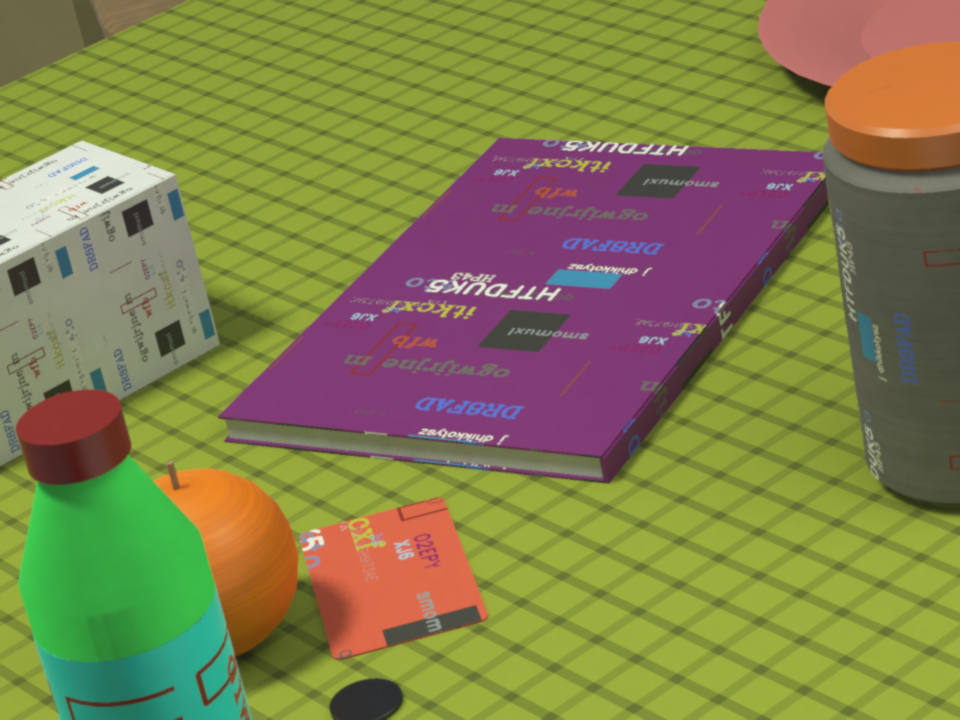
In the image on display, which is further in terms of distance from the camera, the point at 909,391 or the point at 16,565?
the point at 16,565

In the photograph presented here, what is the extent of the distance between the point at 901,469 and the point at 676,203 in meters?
0.250

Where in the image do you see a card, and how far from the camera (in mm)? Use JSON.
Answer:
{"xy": [391, 578], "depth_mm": 999}

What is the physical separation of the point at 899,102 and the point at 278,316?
1.158ft

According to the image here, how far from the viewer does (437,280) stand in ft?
3.837

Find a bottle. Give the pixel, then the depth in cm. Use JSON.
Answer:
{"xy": [117, 577], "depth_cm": 80.3}

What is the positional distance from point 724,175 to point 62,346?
28.6 centimetres

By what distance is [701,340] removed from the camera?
108.9 cm

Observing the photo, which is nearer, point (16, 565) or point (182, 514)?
point (182, 514)

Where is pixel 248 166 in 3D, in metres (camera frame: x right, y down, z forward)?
(-0.107, -0.090, 1.335)

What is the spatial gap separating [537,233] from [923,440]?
0.275 m

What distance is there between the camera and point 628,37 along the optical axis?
1.385 metres

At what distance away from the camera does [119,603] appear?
803mm

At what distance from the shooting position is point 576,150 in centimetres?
125.5

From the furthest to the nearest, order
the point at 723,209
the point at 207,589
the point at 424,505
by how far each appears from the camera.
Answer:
the point at 723,209 → the point at 424,505 → the point at 207,589

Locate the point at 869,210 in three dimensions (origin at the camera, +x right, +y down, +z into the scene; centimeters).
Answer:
(12.5, -4.8, 92.4)

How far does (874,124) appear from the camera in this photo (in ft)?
2.996

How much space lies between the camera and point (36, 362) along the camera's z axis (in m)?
1.122

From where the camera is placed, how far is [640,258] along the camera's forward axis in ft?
3.783
